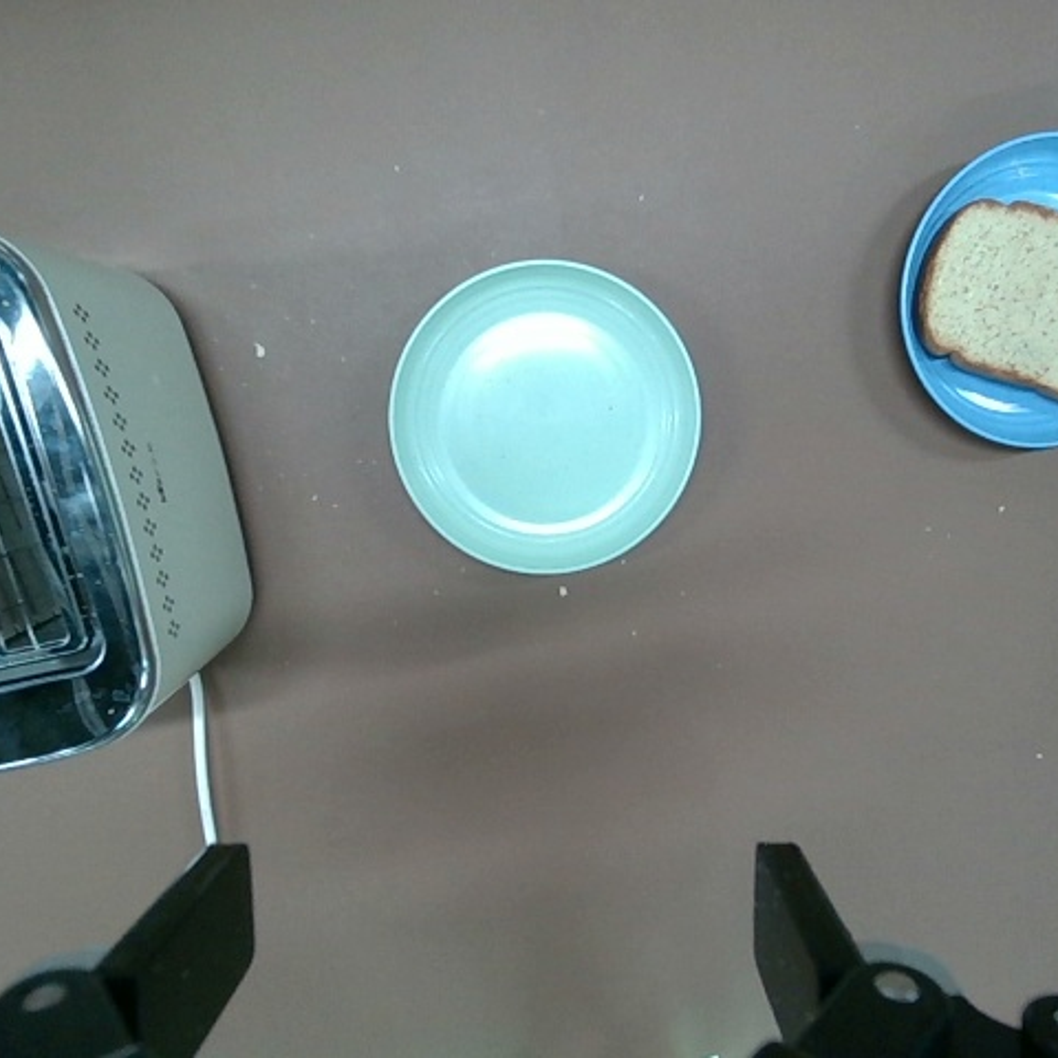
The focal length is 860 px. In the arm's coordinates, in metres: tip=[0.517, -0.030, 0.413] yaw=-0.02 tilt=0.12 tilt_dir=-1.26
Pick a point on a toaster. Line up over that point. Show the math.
Toaster: pixel (27, 375)
Spot straight below the gripper: (520, 508)
Offset right in the image ~ -0.212 m
Offset up in the image ~ 0.095 m
Image right, in the arm's axes = (cos(yaw), sin(yaw)) = (cos(-0.02), sin(-0.02)) = (1.000, -0.020)
Image up, in the arm's axes = (-sin(yaw), cos(yaw)) = (0.020, 1.000)
Move = offset right * image right + offset up * image up = -0.212 * (1.000, -0.020) + 0.095 * (0.020, 1.000) = (-0.210, 0.099) m
Goal = tip + move = (0.517, -0.030) + (-0.210, 0.099) = (0.307, 0.069) m
Length of the move = sqrt((-0.210)**2 + 0.099**2) = 0.232 m
Lined up to begin with (within 0.02 m)? 0.232 >= 0.02, so no
